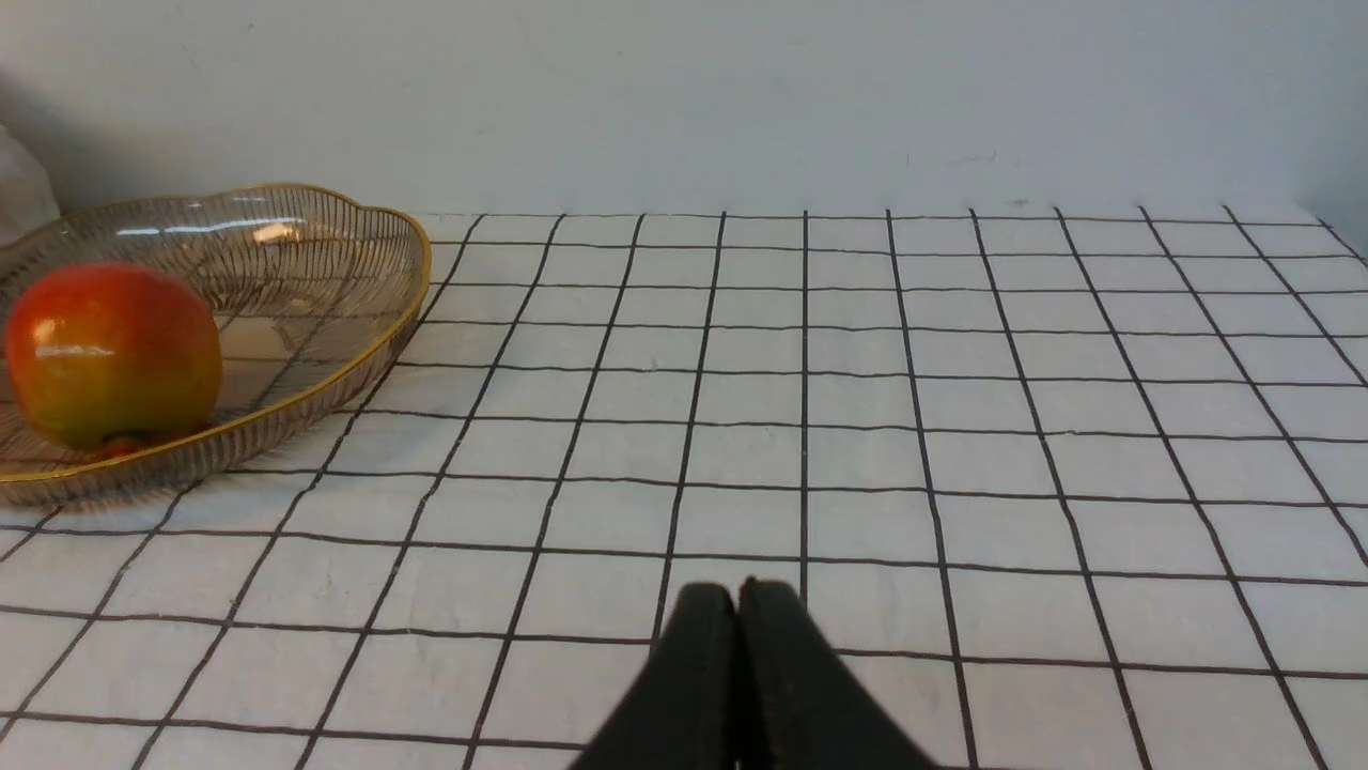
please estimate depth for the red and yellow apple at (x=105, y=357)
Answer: about 36.1 cm
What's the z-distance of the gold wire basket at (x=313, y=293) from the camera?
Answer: about 51.1 cm
